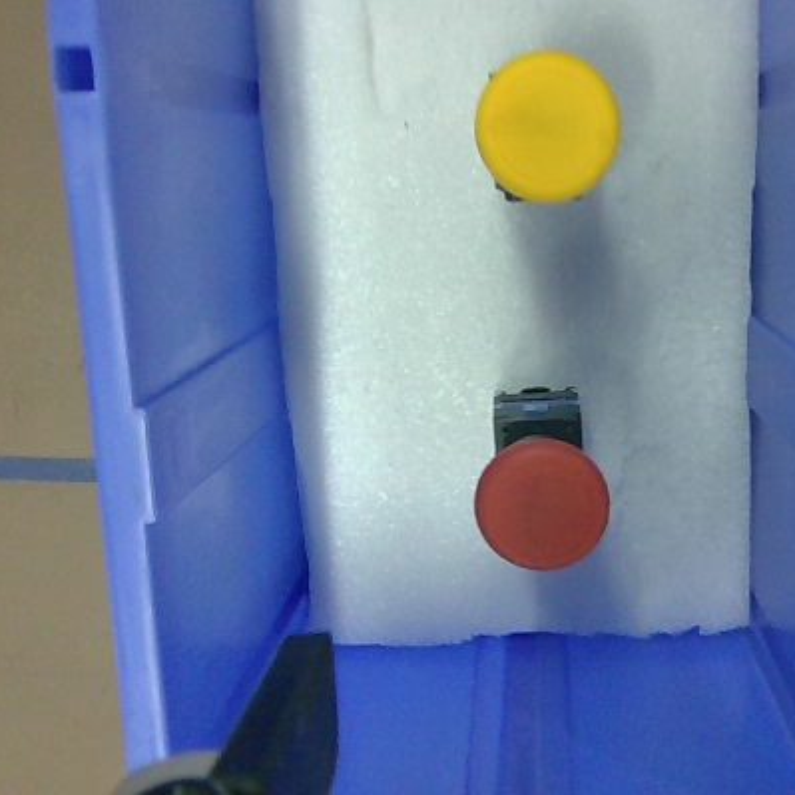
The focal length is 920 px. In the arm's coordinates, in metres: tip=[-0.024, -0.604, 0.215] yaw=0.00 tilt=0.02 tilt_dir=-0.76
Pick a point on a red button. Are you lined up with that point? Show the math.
Red button: at (542, 501)
Where the gripper would land: (580, 482)
Offset right in the picture ≈ -0.010 m
Offset up in the picture ≈ -0.006 m
Picture right, in the arm's axes = (cos(yaw), sin(yaw)) = (cos(0.00), sin(0.00)) = (1.000, 0.000)
Picture up, in the arm's axes = (-sin(yaw), cos(yaw)) = (0.000, 1.000)
Move = offset right × picture right + offset up × picture up = -0.010 × (1.000, 0.000) + (-0.006) × (0.000, 1.000) = (-0.010, -0.006) m
Target = tip + move = (-0.024, -0.604) + (-0.010, -0.006) = (-0.034, -0.610) m
Distance to move = √((-0.010)² + (-0.006)²) = 0.012 m
Lined up (within 0.02 m)? 0.012 < 0.02, so yes
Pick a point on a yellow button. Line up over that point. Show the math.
Yellow button: at (546, 118)
Where the gripper would land: (580, 482)
Offset right in the picture ≈ -0.007 m
Offset up in the picture ≈ 0.099 m
Picture right, in the arm's axes = (cos(yaw), sin(yaw)) = (cos(0.00), sin(0.00)) = (1.000, 0.000)
Picture up, in the arm's axes = (-sin(yaw), cos(yaw)) = (0.000, 1.000)
Move = offset right × picture right + offset up × picture up = -0.007 × (1.000, 0.000) + 0.099 × (0.000, 1.000) = (-0.007, 0.099) m
Target = tip + move = (-0.024, -0.604) + (-0.007, 0.099) = (-0.031, -0.505) m
Distance to move = √((-0.007)² + 0.099²) = 0.099 m
Already lined up (within 0.02 m)? 0.099 ≥ 0.02, so no
